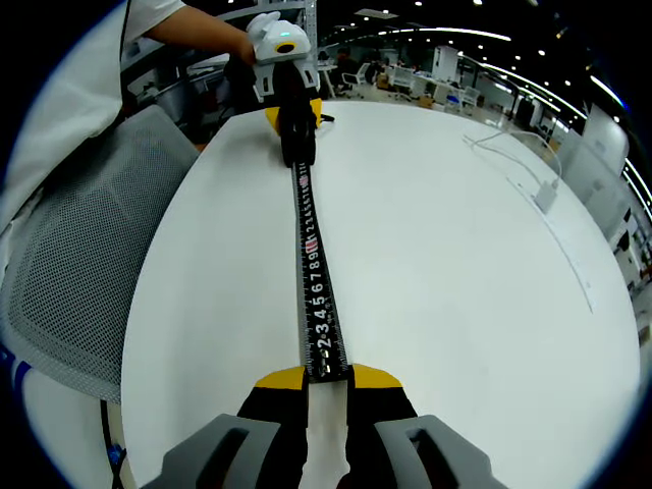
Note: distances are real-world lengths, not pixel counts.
[INFO] distance between the spot at (223, 297) and the spot at (289, 324): 6 centimetres
[INFO] the blade located at (315, 290) camera range: 15 centimetres
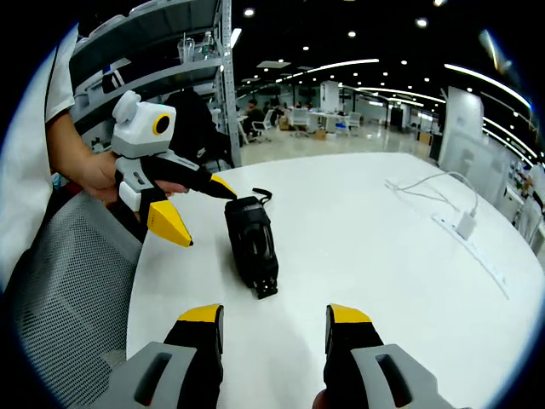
[INFO] distance between the white table located at (366, 247) and the black tape measure located at (251, 243): 17 centimetres
[INFO] the black tape measure located at (251, 243) camera range: 18 centimetres
